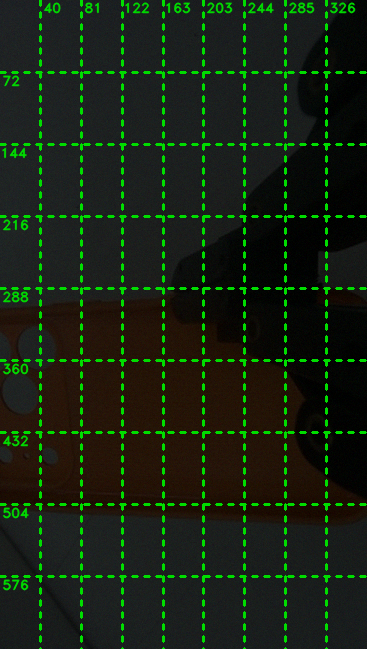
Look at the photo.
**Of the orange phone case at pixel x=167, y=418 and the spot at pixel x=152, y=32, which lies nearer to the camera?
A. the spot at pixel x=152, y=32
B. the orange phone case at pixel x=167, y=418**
B

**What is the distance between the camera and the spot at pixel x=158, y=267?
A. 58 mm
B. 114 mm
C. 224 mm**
C

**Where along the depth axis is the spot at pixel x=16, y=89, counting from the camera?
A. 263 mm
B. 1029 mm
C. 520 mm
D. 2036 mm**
A

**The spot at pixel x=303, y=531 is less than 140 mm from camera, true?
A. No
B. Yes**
A

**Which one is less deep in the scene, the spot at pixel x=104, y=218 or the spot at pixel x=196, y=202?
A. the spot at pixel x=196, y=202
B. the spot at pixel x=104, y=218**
A

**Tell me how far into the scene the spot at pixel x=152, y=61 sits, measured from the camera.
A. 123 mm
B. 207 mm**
B

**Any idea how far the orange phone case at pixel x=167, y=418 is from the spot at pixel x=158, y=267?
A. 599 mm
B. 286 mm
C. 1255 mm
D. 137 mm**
D

